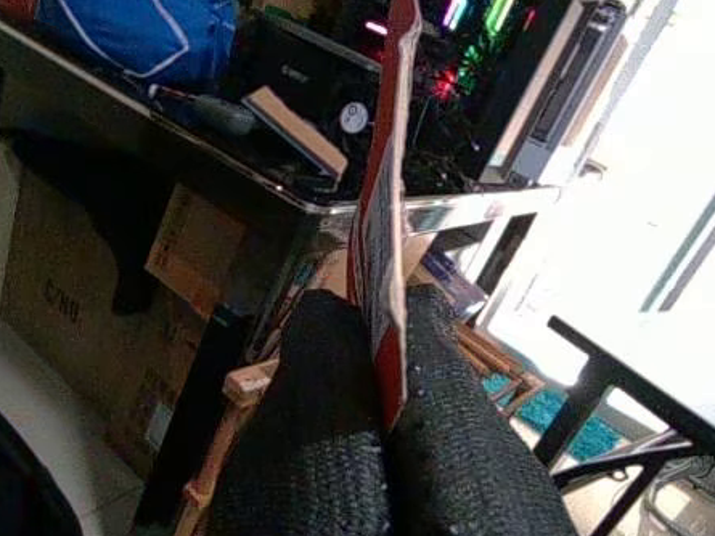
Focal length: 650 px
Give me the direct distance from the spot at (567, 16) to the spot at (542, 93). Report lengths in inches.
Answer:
6.4 inches
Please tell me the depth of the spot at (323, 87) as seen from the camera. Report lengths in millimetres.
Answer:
1114 millimetres
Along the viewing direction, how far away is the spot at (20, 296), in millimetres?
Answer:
1221 millimetres
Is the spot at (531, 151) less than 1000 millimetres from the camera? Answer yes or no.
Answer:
no
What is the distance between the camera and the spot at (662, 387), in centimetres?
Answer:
61.1 centimetres
